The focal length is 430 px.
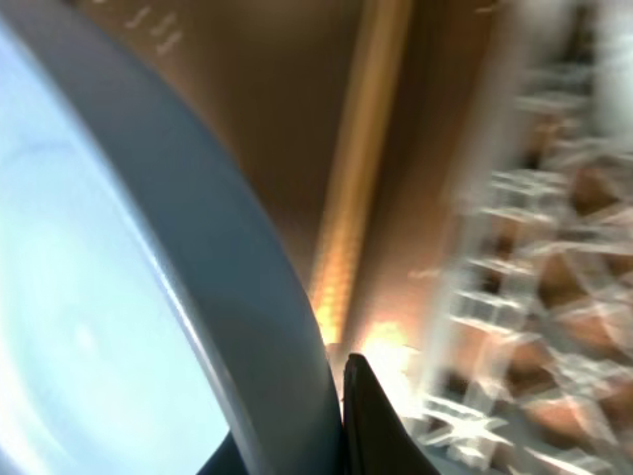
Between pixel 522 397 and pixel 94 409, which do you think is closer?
pixel 94 409

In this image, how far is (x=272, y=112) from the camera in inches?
11.81

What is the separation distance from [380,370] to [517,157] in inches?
6.11

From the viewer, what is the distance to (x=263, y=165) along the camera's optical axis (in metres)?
0.30

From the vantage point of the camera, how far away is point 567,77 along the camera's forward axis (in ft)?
0.79

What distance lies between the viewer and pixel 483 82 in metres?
0.26

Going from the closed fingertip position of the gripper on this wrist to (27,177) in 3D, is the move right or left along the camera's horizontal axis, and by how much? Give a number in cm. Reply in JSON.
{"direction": "left", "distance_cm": 8.2}

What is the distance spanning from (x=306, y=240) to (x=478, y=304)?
11.6 cm

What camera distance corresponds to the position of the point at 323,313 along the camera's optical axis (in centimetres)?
28.8

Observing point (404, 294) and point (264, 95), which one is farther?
point (264, 95)

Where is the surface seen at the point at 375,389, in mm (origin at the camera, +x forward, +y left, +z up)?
(81, -11, -29)

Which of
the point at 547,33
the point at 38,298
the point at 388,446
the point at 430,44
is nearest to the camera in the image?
the point at 388,446

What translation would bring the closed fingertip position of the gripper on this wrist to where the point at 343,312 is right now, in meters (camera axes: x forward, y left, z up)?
(0.189, -0.018, -0.015)

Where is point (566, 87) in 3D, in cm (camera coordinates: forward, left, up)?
(24.0, -14.2, 8.5)

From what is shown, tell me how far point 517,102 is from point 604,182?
0.218 feet

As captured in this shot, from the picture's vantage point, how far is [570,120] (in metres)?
0.24

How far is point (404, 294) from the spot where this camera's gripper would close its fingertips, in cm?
18.7

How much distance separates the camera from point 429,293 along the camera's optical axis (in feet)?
0.88

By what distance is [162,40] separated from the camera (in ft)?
1.06

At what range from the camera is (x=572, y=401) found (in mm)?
244

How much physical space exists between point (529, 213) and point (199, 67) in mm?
248

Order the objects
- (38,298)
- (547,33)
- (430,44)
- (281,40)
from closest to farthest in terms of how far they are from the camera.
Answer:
(38,298)
(547,33)
(430,44)
(281,40)

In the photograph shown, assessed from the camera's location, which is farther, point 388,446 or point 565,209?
point 565,209

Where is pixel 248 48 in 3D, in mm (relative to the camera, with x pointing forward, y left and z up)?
(305, 49, 135)

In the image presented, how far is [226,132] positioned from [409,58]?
0.14 m

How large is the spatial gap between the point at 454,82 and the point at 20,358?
0.863 ft

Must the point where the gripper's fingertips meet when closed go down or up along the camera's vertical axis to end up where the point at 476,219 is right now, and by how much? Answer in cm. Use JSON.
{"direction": "up", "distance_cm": 4.5}
